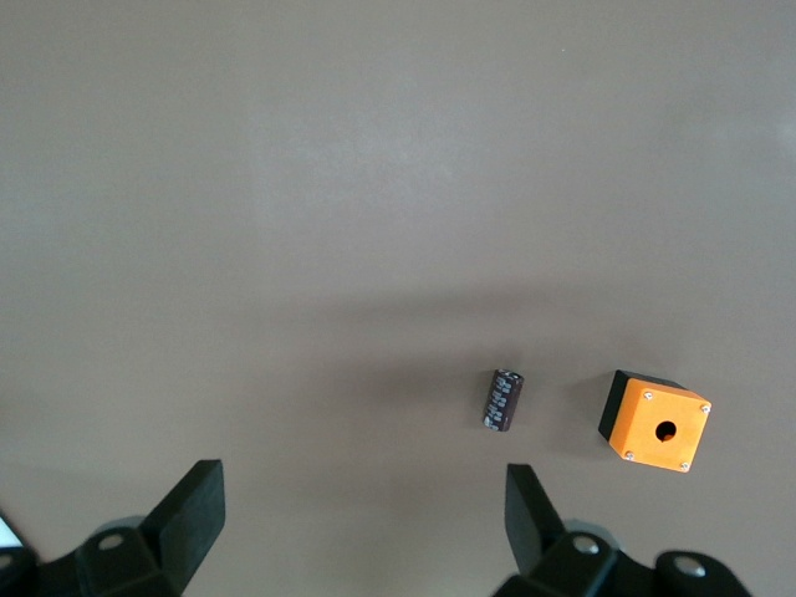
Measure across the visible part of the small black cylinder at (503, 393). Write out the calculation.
Real size ~ 6.6 cm
Edge pixels: (492, 429), (510, 371)
Size in pixels = sqrt((510 - 492)**2 + (429 - 371)**2) = 61 px
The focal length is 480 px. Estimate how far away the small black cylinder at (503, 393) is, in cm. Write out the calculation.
Depth = focal length * real size / size in pixels = 480 * 6.6 / 61 = 51.9 cm
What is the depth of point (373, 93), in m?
0.488
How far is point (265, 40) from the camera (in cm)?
48.1
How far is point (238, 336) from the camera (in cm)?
53.3
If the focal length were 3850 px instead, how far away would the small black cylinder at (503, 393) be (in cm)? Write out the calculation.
Depth = focal length * real size / size in pixels = 3850 * 6.6 / 61 = 416.6 cm
